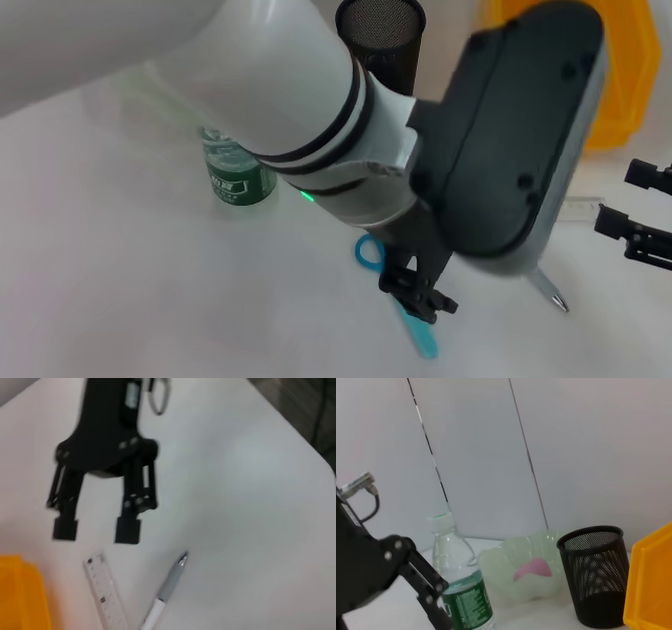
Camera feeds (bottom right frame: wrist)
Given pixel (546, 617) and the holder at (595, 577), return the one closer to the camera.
The holder at (595, 577)
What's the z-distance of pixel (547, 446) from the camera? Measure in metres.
0.669 m
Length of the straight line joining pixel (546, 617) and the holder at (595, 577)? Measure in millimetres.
112 mm
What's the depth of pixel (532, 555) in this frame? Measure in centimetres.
65.4 cm
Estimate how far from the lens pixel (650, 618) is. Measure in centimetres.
31.4 cm
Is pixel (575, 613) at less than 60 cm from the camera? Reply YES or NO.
YES
